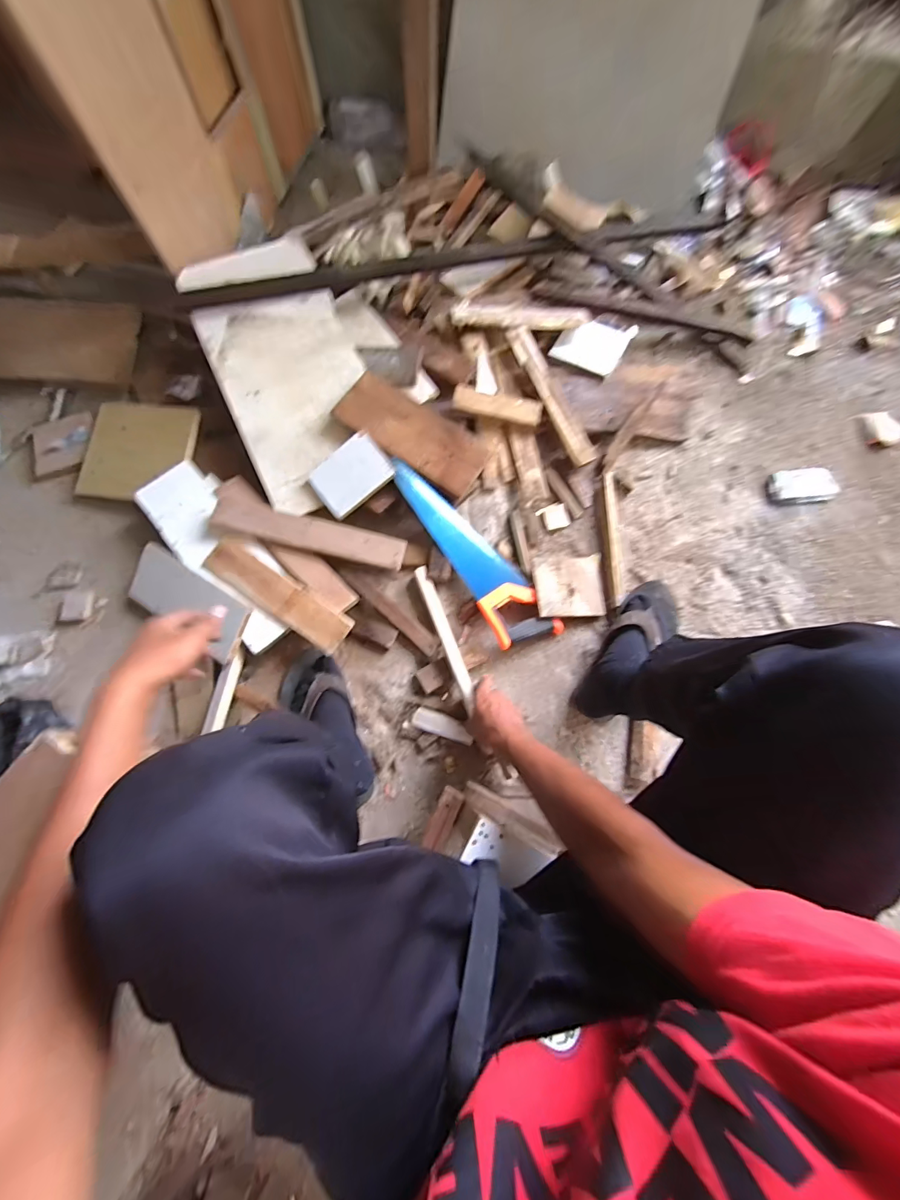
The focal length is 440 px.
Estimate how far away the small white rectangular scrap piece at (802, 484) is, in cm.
89.5
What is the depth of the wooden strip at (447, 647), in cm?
77.8
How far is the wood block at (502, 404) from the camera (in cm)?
87.5
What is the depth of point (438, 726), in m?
0.775
